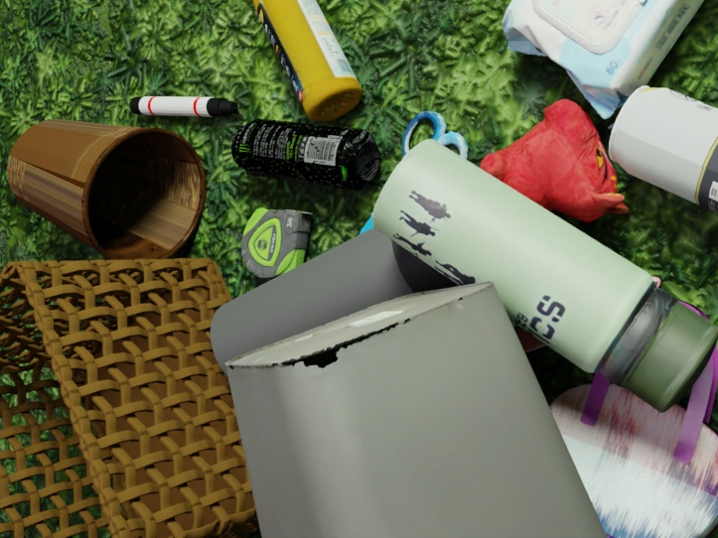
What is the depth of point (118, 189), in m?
0.830
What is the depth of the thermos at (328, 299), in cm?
75.1
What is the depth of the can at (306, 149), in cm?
80.0
